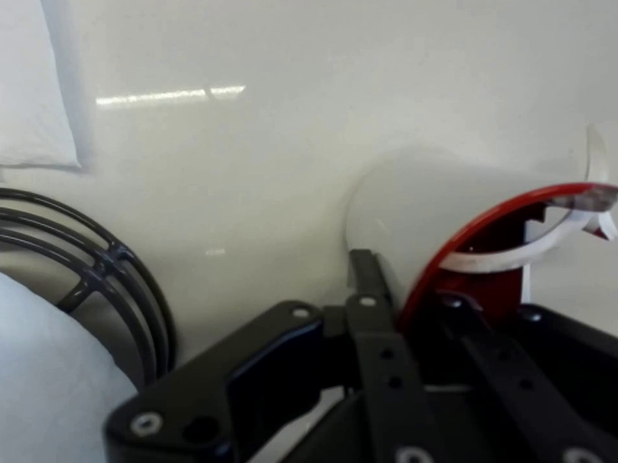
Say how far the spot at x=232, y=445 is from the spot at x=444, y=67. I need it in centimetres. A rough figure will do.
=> Around 19 cm.
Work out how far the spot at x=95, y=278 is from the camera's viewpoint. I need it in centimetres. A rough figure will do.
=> Around 22 cm.
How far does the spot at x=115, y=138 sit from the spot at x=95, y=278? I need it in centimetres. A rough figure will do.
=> Around 7 cm.
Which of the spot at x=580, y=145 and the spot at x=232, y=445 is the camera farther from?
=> The spot at x=580, y=145.
